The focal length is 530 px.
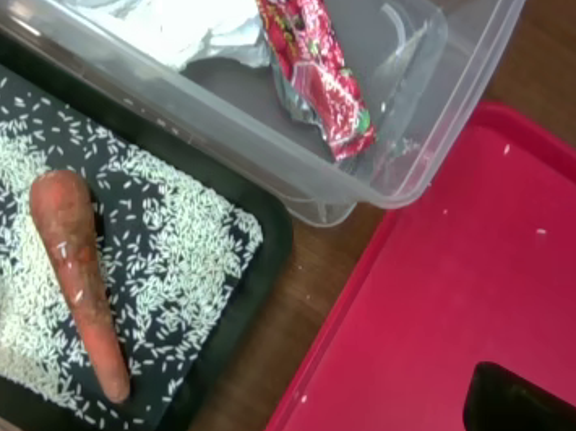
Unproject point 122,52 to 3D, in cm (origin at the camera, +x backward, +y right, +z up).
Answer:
(-24.8, -8.1, 8.0)

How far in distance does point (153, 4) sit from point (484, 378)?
30.6 cm

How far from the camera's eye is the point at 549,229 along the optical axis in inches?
16.14

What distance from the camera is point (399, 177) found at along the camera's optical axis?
0.29 meters

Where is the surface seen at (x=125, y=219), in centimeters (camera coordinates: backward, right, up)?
(-33.2, -10.6, -0.3)

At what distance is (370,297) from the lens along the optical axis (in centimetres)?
37.1

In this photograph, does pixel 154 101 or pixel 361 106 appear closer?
pixel 154 101

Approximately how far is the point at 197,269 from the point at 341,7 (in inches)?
8.38

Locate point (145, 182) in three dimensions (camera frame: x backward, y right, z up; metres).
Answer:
(-0.337, -0.094, 0.022)

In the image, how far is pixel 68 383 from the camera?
1.029 ft

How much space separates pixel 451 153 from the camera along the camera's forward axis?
39.5 centimetres

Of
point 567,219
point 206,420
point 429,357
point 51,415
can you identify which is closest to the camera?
point 51,415

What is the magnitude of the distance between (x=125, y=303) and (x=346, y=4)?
0.853 ft

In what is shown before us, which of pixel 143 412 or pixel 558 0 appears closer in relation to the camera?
pixel 143 412

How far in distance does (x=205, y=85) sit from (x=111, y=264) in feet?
0.44

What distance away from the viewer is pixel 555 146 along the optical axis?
0.40 meters

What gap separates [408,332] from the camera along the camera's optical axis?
1.232 ft

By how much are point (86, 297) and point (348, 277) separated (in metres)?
0.17

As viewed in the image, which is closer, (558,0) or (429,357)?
(429,357)

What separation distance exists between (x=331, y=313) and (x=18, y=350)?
7.92 inches

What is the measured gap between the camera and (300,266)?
36.3cm

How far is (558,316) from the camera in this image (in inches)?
15.99

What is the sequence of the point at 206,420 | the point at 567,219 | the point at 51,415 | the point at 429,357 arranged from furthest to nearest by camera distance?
the point at 567,219, the point at 429,357, the point at 206,420, the point at 51,415
